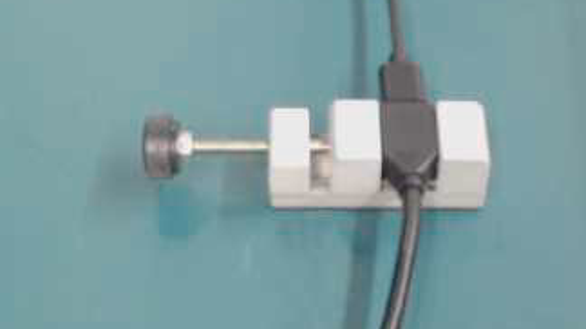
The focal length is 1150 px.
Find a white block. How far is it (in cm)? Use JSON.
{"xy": [357, 136], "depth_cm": 32.3}
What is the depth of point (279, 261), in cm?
32.7
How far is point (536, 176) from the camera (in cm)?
34.9
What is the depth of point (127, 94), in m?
0.364
